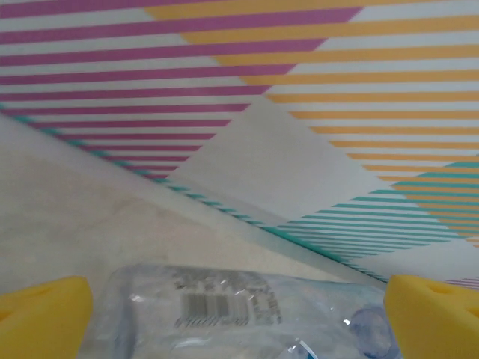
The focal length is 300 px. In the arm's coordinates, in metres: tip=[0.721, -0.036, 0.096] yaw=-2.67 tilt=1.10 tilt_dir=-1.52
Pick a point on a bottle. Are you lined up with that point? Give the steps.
Bottle: at (168, 312)
Spot straight below the gripper: (193, 299)
Error right in the image ≈ -0.009 m
Error up in the image ≈ -0.004 m
Image right, in the arm's axes = (cos(yaw), sin(yaw)) = (cos(-2.67), sin(-2.67)) = (-0.891, -0.454)
Image up, in the arm's axes = (-sin(yaw), cos(yaw)) = (0.454, -0.891)
Move = error right × image right + error up × image up = -0.009 × (-0.891, -0.454) + (-0.004) × (0.454, -0.891) = (0.006, 0.008) m
Goal = tip + move = (0.721, -0.036) + (0.006, 0.008) = (0.727, -0.028) m
Length of the move = √(0.006² + 0.008²) = 0.010 m
Lined up (within 0.02 m)? 0.010 < 0.02, so yes
